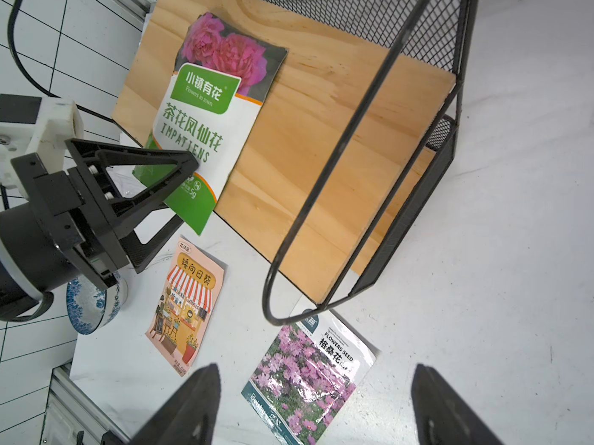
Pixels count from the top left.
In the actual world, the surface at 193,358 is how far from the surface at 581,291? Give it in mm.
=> 486 millimetres
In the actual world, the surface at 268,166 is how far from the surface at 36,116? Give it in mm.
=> 177 millimetres
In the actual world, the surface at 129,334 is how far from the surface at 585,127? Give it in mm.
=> 687 millimetres
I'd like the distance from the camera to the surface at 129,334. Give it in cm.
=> 53.4 centimetres
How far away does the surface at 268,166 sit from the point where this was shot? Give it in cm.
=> 20.8 centimetres
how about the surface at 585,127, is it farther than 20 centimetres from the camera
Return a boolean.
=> true
